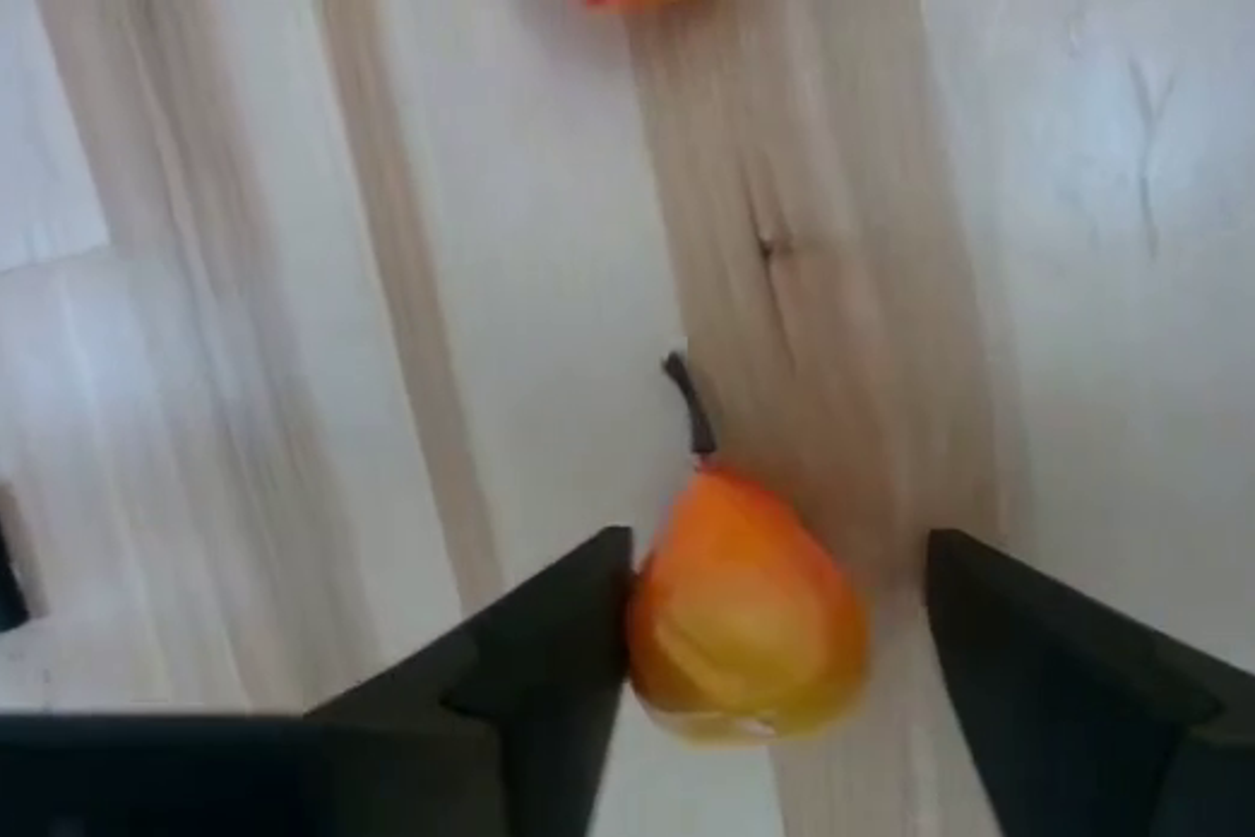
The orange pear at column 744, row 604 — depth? The depth of the orange pear at column 744, row 604 is 9.0 centimetres.
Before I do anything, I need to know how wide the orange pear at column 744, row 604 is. A gripper closing on the orange pear at column 744, row 604 needs an opening of about 3.0 centimetres.
